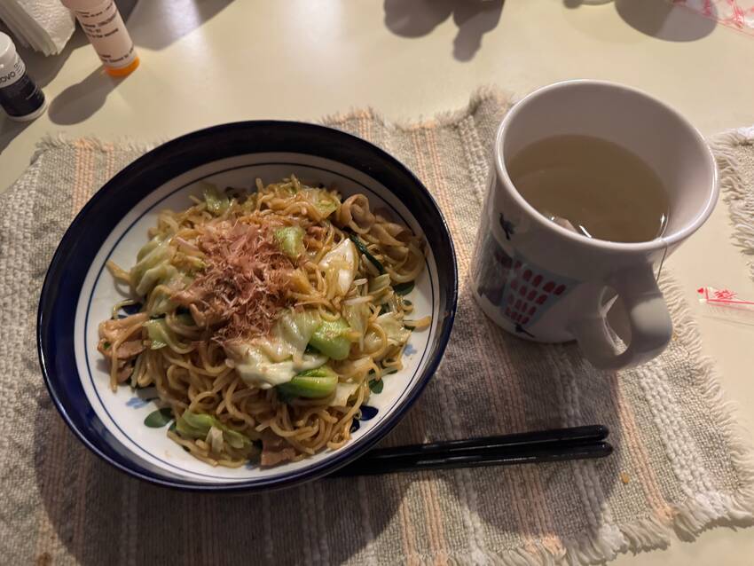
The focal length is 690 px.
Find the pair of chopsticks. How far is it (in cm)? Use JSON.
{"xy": [486, 452], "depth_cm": 31.6}
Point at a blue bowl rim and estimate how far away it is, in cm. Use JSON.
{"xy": [299, 475], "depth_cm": 26.9}
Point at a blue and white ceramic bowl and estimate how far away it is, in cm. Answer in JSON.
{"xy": [122, 242], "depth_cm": 35.2}
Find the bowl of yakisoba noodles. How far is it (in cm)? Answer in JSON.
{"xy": [247, 306], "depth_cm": 31.6}
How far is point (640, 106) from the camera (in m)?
0.301
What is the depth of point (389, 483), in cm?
31.9
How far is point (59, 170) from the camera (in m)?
0.417
